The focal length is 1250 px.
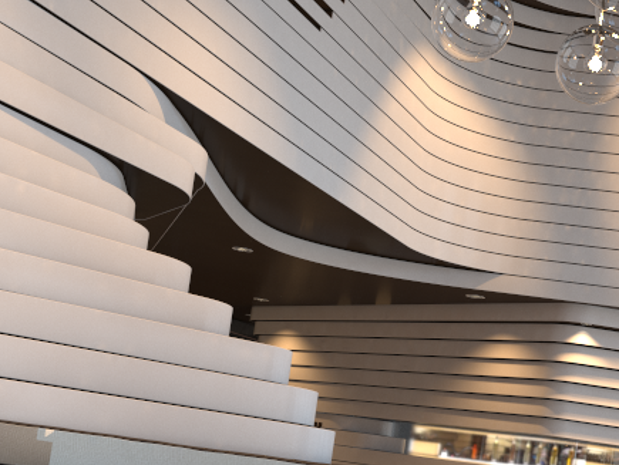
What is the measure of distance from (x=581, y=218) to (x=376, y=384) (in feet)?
11.4

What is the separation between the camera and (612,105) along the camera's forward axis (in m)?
11.9

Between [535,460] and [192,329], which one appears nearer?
[192,329]

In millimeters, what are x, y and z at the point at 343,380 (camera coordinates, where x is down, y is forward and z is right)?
(1721, 14565, 396)

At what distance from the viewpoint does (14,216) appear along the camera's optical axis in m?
5.52

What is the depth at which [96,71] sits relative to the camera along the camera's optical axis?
6713mm

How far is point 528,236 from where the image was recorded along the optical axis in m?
11.8

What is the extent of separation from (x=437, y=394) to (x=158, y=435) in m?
8.30

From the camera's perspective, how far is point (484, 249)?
11799 mm

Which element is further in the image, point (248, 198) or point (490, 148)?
point (490, 148)

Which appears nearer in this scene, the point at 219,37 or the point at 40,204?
the point at 40,204

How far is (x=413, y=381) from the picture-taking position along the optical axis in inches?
537

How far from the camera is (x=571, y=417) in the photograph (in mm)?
12083

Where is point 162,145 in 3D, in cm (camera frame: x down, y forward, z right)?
(-48, 734, -83)

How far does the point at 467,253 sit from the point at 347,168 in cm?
236

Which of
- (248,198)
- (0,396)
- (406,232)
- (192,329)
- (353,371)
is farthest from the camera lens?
(353,371)

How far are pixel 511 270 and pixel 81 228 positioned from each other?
21.2ft

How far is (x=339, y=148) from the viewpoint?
31.6 ft

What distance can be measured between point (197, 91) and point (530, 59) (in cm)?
533

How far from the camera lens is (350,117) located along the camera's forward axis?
979cm

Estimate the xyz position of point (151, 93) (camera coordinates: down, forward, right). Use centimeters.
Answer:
(-76, 725, -87)

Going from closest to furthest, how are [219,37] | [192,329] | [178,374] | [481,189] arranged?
[178,374], [192,329], [219,37], [481,189]

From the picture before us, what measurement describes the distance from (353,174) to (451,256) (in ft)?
6.91
